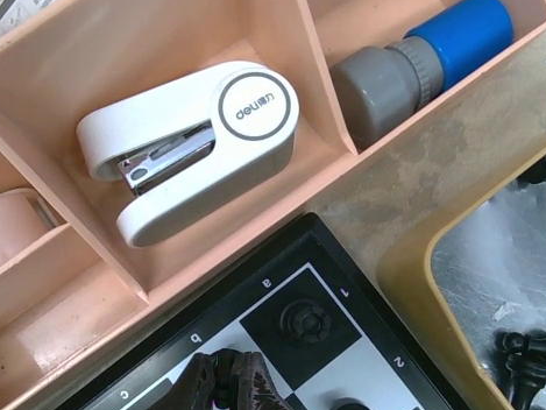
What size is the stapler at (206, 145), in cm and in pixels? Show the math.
Actual size ≈ 5.8 cm
Opposite edges: (116, 180), (298, 110)
Size in pixels = √((298 - 116)² + (180 - 110)²) = 195 px
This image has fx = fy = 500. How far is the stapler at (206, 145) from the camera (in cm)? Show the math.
Distance = focal length · actual size / size in pixels = 500 · 5.8 / 195 = 14.9 cm
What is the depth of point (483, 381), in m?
0.15
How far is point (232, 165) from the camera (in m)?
0.14
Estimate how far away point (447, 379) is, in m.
0.18
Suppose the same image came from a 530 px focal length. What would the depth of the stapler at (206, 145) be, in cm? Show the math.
Distance = focal length · actual size / size in pixels = 530 · 5.8 / 195 = 15.8 cm
